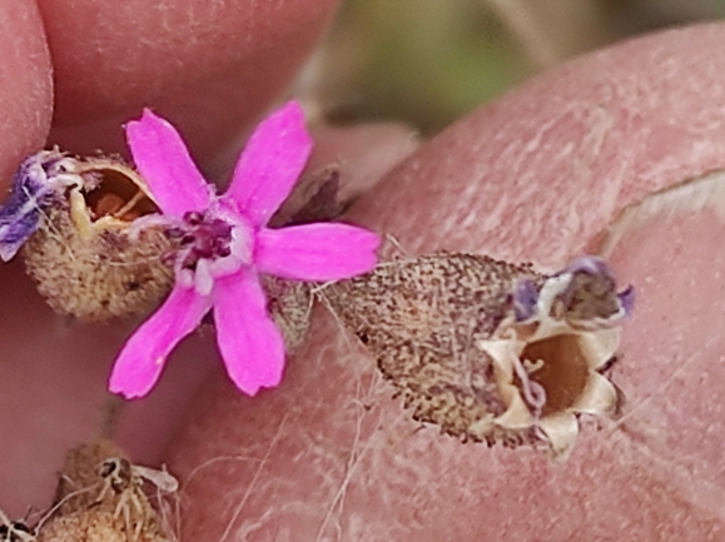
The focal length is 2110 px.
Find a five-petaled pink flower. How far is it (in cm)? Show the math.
Pixel: (232, 249)
Opposite edges: (144, 394), (289, 102)
Size in the image = sqrt((289 - 144)^2 + (394 - 102)^2) = 326 px
Physical size: about 1.0 cm
Distance = focal length * physical size / size in the image = 2110 * 1.0 / 326 = 6.5 cm
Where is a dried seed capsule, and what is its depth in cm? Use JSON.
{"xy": [490, 342], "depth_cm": 6.3}
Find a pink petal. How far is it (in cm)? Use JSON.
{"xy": [316, 252], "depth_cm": 6.4}
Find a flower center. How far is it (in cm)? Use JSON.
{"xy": [210, 247], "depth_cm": 6.5}
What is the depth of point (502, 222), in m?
0.073
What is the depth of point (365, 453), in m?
0.071
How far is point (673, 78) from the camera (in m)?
0.074
